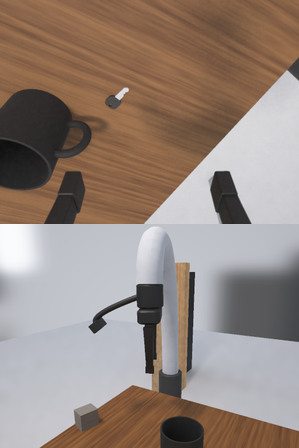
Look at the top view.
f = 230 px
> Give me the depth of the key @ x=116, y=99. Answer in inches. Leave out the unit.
11.9
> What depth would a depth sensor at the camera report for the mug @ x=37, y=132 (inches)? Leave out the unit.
9.8
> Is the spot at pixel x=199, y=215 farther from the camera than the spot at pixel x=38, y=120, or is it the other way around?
spot at pixel x=199, y=215
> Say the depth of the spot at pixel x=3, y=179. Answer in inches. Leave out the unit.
10.9
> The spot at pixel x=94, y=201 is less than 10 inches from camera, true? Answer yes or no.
no
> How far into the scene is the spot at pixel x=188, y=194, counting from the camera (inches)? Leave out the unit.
75.6
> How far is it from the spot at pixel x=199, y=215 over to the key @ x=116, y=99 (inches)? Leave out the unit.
83.3
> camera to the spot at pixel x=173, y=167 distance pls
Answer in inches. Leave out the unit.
15.4
